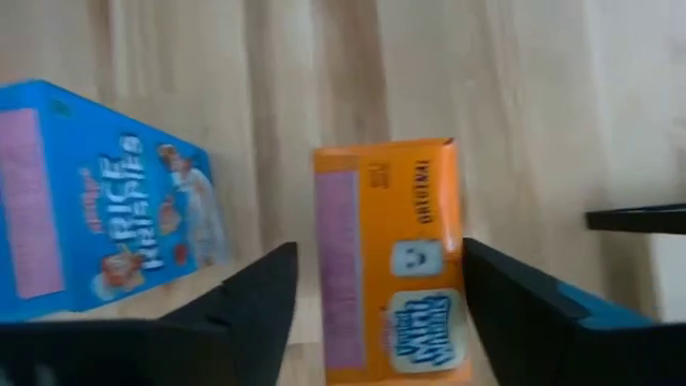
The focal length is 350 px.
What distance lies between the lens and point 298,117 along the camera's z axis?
0.735 feet

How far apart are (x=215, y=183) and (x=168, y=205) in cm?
6.2

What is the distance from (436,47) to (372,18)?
4.6 centimetres

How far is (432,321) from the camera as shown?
9.4 centimetres

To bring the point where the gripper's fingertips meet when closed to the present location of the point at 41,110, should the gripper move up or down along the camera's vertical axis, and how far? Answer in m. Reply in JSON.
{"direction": "up", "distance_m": 0.044}

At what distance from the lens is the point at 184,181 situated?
0.18 meters

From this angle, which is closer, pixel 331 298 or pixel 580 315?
pixel 580 315

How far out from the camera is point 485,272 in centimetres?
8.6

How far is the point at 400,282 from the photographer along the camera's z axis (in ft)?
0.31

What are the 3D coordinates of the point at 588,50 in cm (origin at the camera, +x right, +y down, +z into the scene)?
(15.5, -9.3, 22.4)

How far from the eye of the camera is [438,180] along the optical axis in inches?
3.78

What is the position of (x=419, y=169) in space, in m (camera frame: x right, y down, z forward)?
(0.019, -0.007, 0.096)

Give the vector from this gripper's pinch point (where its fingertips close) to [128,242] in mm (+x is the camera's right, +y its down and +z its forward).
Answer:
(-94, 0, 20)

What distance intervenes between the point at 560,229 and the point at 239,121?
0.22 meters

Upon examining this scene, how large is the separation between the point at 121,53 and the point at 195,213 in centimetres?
12.9

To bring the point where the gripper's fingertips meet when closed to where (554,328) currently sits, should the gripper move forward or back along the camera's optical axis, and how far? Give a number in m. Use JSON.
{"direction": "back", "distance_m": 0.047}

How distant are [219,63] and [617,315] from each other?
0.24 metres

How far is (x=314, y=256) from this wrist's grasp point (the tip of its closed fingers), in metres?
0.12

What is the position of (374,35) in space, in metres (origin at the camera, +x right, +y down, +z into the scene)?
(0.016, -0.103, 0.226)

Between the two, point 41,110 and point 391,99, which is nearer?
point 41,110

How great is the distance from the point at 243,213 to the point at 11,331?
0.19m

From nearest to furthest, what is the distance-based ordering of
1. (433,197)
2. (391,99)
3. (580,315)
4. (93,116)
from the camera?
(580,315) < (433,197) < (93,116) < (391,99)

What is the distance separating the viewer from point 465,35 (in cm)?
22.5

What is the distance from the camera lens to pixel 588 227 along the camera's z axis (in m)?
0.22

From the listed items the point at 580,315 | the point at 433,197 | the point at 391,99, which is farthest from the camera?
the point at 391,99

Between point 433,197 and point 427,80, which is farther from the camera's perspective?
point 427,80

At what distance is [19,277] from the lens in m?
0.10
